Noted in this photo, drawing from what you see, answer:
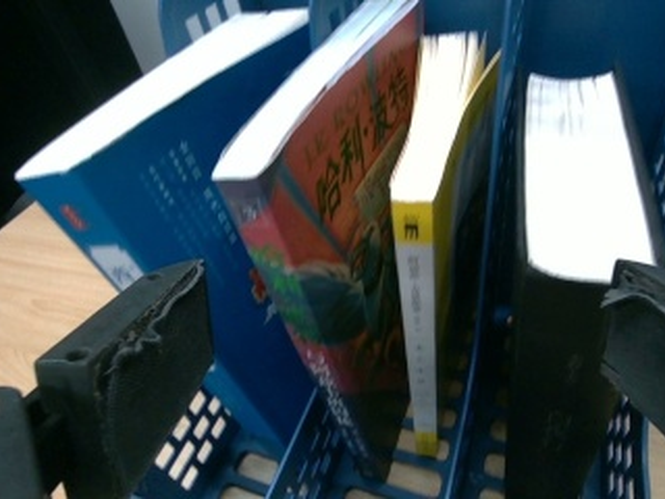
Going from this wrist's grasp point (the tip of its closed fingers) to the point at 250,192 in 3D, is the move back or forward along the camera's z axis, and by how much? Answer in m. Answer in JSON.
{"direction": "forward", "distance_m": 0.026}

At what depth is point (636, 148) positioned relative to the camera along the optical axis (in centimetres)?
16.1

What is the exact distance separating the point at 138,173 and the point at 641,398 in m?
0.175

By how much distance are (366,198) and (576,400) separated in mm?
123

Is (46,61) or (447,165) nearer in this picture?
(447,165)

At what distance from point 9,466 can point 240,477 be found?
297mm

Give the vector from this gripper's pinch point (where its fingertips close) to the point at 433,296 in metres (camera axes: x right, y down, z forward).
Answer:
(0.023, 0.012, 0.064)

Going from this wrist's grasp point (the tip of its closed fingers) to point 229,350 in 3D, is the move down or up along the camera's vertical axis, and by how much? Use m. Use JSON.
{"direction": "down", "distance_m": 0.044}

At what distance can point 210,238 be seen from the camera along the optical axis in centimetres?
21.6

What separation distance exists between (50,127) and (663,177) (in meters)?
1.742

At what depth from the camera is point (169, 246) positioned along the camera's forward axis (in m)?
0.196

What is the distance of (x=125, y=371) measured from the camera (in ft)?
0.216

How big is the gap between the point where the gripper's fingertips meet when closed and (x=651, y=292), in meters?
0.053

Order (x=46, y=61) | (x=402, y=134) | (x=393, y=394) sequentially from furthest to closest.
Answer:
(x=46, y=61) > (x=393, y=394) > (x=402, y=134)

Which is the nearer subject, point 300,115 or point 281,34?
point 300,115

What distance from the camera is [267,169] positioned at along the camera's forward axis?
0.136 meters

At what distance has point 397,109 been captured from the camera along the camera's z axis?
234 mm

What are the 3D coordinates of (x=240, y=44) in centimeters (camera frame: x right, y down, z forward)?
(-4.6, -10.3, 22.9)

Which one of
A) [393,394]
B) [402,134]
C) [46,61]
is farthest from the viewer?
[46,61]

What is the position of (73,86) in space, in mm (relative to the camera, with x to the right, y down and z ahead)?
(-802, -509, 1461)

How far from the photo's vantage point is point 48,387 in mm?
61

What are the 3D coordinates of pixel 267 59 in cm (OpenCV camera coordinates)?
(-3.2, -9.3, 22.4)

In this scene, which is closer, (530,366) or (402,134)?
(530,366)

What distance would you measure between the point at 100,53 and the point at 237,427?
4.761 feet

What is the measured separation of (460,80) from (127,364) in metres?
0.189

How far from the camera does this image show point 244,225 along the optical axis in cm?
14.8

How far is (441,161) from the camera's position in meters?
0.157
